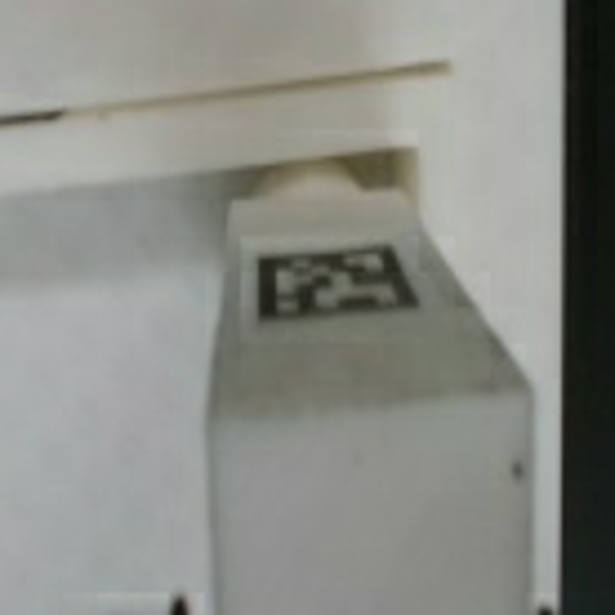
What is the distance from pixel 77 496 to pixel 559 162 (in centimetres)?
10.8

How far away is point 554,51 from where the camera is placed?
123mm

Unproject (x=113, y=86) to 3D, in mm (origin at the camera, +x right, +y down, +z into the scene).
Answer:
(-33, -21, 120)

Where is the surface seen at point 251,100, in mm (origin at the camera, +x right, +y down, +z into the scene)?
(-10, -20, 122)

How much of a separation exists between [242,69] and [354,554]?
6.7 centimetres

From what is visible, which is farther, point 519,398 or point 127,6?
point 127,6

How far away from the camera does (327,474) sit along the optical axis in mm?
65

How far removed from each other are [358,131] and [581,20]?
61 mm

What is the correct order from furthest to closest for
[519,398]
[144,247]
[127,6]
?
[144,247], [127,6], [519,398]

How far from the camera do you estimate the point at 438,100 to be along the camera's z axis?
123mm

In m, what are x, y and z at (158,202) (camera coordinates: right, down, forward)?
(-0.031, -0.012, 0.149)

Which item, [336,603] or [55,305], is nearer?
[336,603]

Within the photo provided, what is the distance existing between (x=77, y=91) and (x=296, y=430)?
72 millimetres

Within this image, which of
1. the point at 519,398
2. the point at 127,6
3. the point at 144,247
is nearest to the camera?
the point at 519,398

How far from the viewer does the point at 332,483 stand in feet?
0.214

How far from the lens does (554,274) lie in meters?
0.129

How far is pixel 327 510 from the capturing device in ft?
0.216

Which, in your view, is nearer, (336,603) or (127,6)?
(336,603)

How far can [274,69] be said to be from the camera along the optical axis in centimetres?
12.1

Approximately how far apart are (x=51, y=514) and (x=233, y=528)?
0.105 meters

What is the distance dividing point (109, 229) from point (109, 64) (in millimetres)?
34

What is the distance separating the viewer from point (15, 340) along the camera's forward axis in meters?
0.151

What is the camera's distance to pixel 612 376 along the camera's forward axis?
0.164 meters
